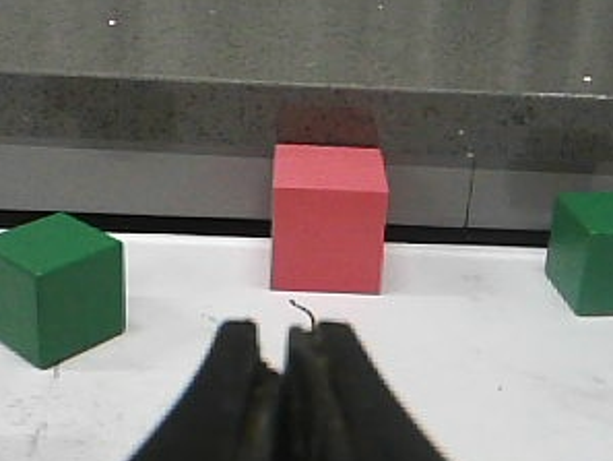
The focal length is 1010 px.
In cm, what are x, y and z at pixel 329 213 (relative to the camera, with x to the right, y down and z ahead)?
(1.2, -0.9, 51.8)

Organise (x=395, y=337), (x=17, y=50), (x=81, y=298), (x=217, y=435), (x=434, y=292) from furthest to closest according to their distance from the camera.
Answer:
(x=17, y=50), (x=434, y=292), (x=395, y=337), (x=81, y=298), (x=217, y=435)

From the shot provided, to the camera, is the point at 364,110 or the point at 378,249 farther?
the point at 364,110

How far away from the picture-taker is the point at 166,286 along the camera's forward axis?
1.766ft

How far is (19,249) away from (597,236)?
282mm

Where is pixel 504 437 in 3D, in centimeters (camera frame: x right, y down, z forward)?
(8.4, 8.7, 43.9)

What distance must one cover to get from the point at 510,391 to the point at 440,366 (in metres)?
0.035

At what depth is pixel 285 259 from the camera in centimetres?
53.1

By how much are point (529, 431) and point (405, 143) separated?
0.625 ft

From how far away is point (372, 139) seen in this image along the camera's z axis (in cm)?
57.2

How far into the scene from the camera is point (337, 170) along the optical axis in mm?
535

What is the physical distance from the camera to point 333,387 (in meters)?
0.105

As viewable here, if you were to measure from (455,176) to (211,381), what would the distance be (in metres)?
0.495

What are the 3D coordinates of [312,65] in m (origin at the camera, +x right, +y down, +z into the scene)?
(0.004, -0.097, 0.589)

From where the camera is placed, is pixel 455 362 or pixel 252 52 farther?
pixel 252 52

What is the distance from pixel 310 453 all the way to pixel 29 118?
0.495m

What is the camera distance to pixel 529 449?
43.3cm

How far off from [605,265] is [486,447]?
5.41 inches

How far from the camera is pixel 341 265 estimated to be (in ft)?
1.745

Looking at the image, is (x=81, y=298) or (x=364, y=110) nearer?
(x=81, y=298)

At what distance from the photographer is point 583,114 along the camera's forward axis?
1.856 feet

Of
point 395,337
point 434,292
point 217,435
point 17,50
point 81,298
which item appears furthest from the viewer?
point 17,50

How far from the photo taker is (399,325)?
51.5 centimetres
